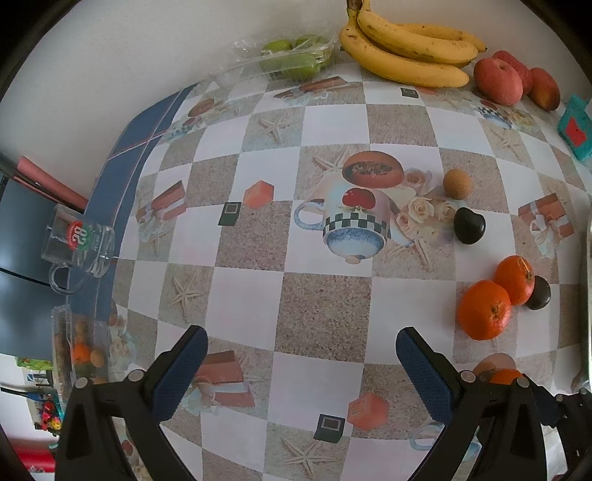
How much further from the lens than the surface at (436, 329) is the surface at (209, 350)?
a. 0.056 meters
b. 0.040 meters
b
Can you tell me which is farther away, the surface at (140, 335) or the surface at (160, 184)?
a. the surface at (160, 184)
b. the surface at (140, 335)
a
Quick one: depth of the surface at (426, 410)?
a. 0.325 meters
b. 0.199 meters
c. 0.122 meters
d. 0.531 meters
c
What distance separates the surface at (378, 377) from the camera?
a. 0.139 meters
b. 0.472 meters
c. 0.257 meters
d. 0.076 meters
a
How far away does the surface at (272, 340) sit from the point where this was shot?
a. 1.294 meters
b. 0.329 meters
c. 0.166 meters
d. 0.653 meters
c
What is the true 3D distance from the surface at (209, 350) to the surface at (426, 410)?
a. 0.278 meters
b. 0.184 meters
b
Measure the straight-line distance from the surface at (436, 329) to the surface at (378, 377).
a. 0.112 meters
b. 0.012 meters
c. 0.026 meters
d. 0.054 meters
d
